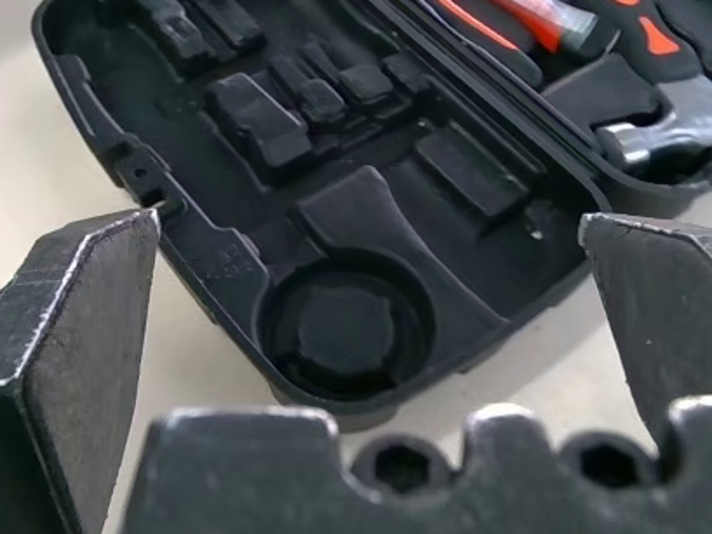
[request] Which is nearer to the camera, would you say: the spot at (x=503, y=383) or the spot at (x=67, y=23)? Format: JSON
[reply] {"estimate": "spot at (x=503, y=383)"}
[request] Estimate the distance between the camera and the spot at (x=380, y=348). Answer in centimeters. Format: JSON
[reply] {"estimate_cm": 22}
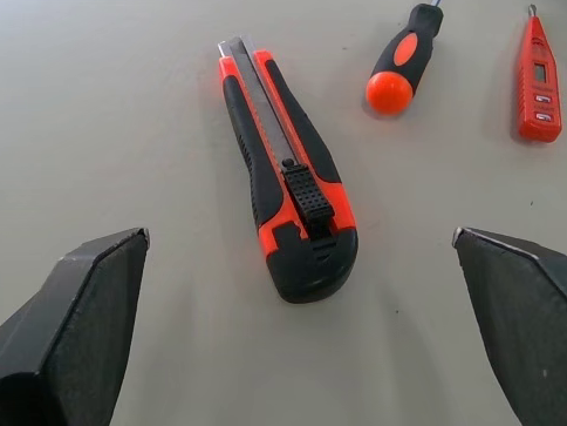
[request] Which is nearer to the camera, would you say: the spot at (x=367, y=171) or the spot at (x=367, y=303)? Format: JSON
[reply] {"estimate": "spot at (x=367, y=303)"}
[request] Estimate the distance between the camera and the spot at (x=142, y=110). Answer in centimeters. Format: JSON
[reply] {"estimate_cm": 22}
